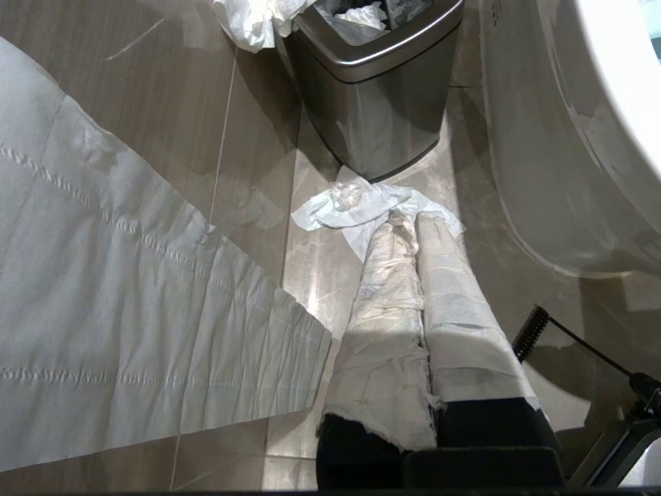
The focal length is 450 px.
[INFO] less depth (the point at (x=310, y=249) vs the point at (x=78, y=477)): The point at (x=78, y=477)
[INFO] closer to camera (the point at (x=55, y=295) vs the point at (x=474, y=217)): The point at (x=55, y=295)
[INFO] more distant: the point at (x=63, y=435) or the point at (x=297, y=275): The point at (x=297, y=275)
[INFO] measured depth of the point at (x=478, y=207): 70 cm
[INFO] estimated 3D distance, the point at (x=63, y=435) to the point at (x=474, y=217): 64 cm
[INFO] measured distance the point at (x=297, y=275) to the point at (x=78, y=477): 46 cm
